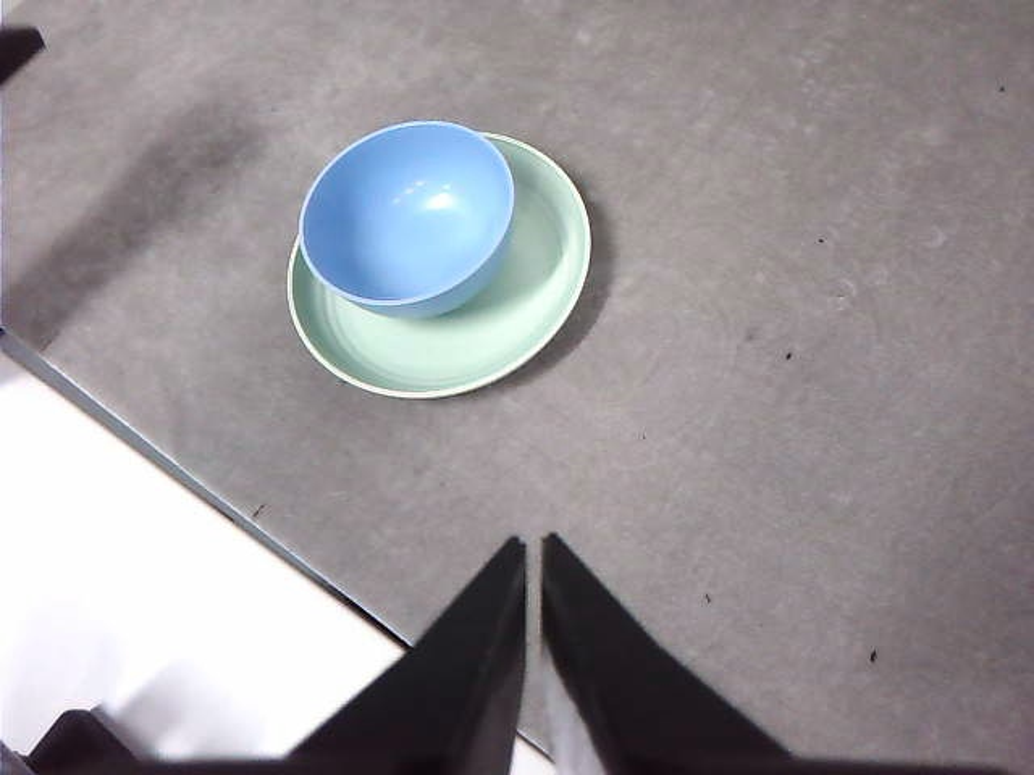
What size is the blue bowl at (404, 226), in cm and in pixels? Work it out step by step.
Real span ≈ 12.9 cm
Edges: (301, 218), (509, 218)
Span in the image = 509 − 301 = 208 px
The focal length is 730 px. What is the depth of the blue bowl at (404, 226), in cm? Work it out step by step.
Depth = focal length × real span / span in the image = 730 × 12.9 / 208 = 45.3 cm
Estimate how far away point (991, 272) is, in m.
0.429
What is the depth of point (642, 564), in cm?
39.6
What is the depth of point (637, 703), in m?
0.074
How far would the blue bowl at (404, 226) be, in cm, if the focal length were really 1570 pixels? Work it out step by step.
Depth = focal length × real span / span in the image = 1570 × 12.9 / 208 = 97.4 cm
